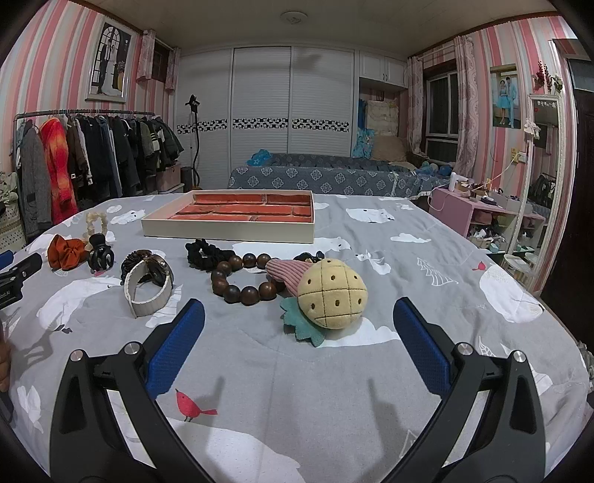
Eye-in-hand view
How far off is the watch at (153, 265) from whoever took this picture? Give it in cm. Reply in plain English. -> The estimated depth of the watch at (153, 265) from the camera is 23.5 centimeters.
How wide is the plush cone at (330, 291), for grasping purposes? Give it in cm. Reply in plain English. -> The plush cone at (330, 291) is approximately 6.0 centimeters in width.
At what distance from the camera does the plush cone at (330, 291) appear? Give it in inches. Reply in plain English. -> The plush cone at (330, 291) is at a depth of 7.1 inches.
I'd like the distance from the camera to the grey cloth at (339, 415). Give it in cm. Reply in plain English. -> The camera is separated from the grey cloth at (339, 415) by 11.6 centimeters.
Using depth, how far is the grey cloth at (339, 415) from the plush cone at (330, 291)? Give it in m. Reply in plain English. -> The 3D distance between the grey cloth at (339, 415) and the plush cone at (330, 291) comes to 0.098 meters.
